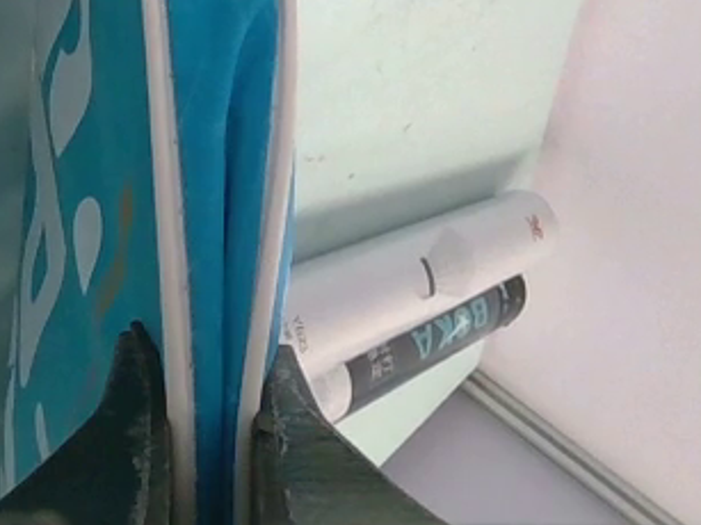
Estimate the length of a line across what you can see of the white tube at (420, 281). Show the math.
Actual size ≈ 6.4 cm
Edge pixels: (394, 231), (437, 314)
Size in pixels = √((437 - 394)² + (314 - 231)²) = 93 px
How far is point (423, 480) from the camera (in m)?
1.082
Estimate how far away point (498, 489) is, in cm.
106.7
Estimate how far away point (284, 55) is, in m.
0.122
